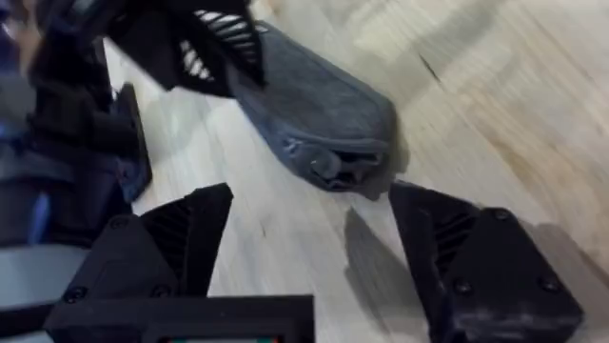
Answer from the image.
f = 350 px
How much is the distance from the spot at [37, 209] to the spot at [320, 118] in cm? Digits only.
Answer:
173.3
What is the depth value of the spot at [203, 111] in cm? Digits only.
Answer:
44.6
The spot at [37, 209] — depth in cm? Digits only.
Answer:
149.2
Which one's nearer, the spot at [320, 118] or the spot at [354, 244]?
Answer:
spot at [320, 118]
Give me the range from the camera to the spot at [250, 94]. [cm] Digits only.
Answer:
25.1
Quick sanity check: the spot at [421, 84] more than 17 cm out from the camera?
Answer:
Yes.
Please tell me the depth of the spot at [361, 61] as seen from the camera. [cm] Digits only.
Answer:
30.1
